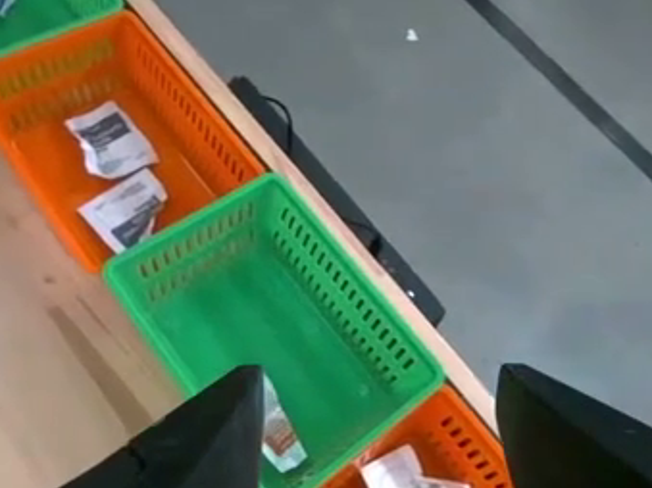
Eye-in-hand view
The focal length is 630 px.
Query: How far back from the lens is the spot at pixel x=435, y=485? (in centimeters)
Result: roughly 32.7 cm
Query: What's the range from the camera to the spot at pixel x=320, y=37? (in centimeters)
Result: roughly 168.9 cm
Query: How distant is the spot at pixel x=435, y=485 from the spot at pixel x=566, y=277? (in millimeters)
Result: roughly 1252 mm
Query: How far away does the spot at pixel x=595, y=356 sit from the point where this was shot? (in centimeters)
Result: roughly 137.9 cm
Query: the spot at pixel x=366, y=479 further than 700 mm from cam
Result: no
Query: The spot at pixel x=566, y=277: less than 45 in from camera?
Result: no
